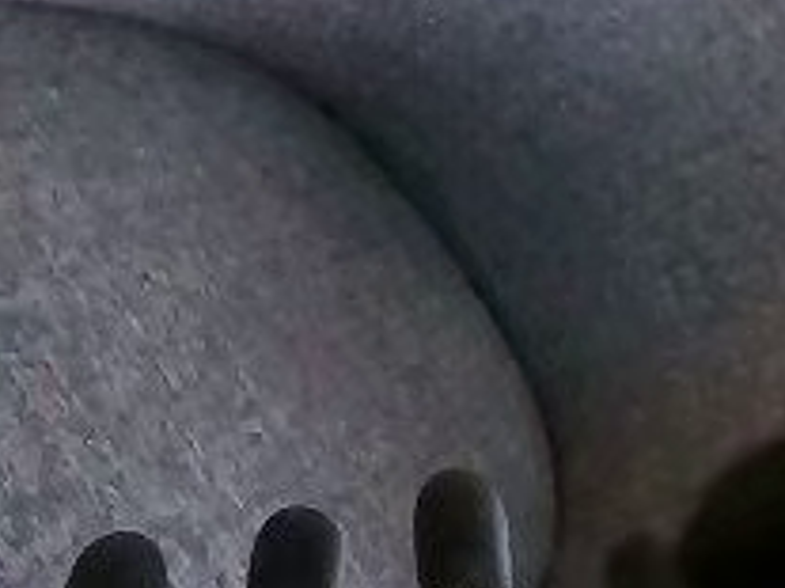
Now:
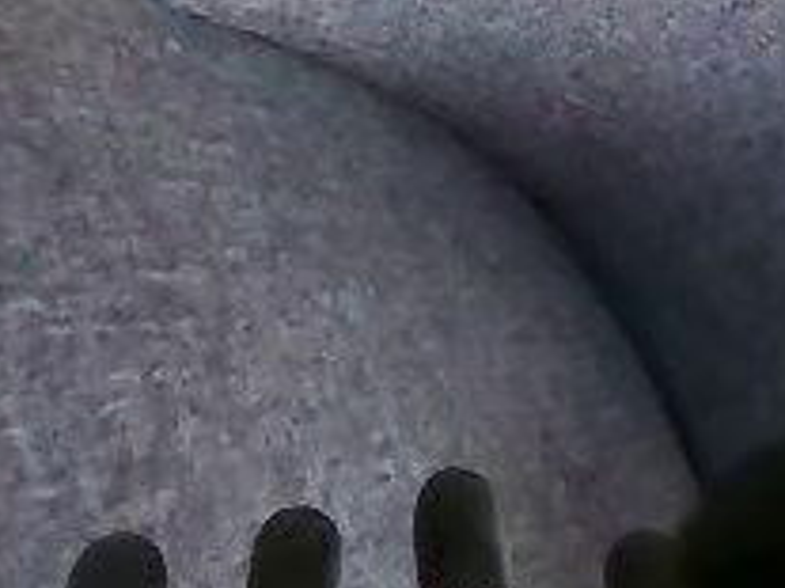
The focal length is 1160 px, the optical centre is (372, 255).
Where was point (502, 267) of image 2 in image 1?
[308, 190]
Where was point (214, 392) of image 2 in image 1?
[86, 406]
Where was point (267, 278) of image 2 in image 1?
[105, 273]
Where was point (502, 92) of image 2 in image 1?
[276, 12]
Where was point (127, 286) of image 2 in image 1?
out of view
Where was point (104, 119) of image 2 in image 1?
out of view
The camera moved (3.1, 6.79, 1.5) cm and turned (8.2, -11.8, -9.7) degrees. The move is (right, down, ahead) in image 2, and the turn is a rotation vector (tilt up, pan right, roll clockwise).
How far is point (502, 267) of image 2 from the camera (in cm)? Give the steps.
Same point in image 1: (308, 190)
Lens distortion: small
With the camera's turn undone = (308, 190) rotated by (-8.2, 11.8, 9.7) degrees = (546, 367)
Parallax in y = 367 − 267 = 100 px
Pixels from centre = 367 − 255 = 112 px
Depth = (focal length × move down − pixels from centre × move ahead) ÷ parallax = (1160 × 6.79 − 112 × 1.5) ÷ 100 = (7876.4 − 168) ÷ 100 = 7708.4 ÷ 100 = 77.1 cm
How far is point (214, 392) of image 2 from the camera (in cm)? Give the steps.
Same point in image 1: (86, 406)
Lens distortion: small
With the camera's turn undone = (86, 406) rotated by (-8.2, 11.8, 9.7) degrees = (290, 541)
Parallax in y = 541 − 392 = 149 px
Pixels from centre = 541 − 255 = 286 px
Depth = (focal length × move down − pixels from centre × move ahead) ÷ parallax = (1160 × 6.79 − 286 × 1.5) ÷ 149 = (7876.4 − 429) ÷ 149 = 7447.4 ÷ 149 = 50.0 cm
